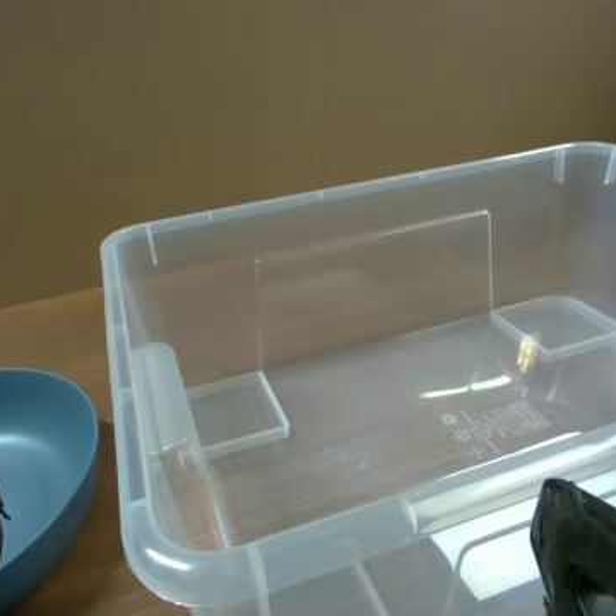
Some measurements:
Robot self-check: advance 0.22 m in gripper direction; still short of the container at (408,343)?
yes
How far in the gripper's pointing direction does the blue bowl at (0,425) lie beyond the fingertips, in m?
0.242 m
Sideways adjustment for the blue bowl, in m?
0.190 m to the left
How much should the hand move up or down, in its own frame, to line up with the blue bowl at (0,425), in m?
0.172 m down
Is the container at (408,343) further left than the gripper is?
no
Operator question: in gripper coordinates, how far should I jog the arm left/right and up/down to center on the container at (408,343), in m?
0.111 m to the right / 0.150 m down
